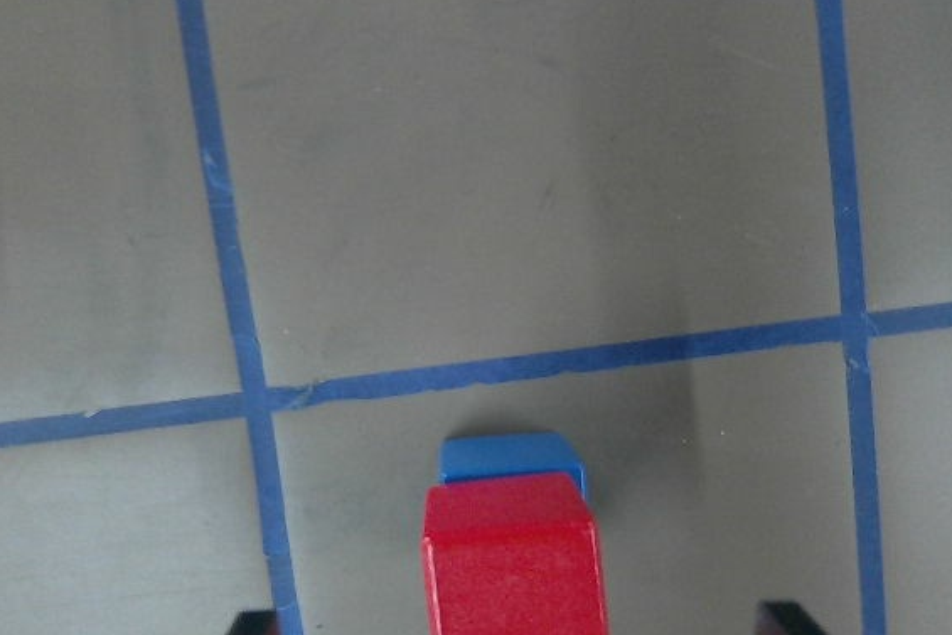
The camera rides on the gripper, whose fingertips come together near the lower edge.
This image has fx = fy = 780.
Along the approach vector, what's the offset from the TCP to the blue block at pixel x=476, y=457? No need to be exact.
5 in.
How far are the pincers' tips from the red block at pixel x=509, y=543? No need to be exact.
2 in.
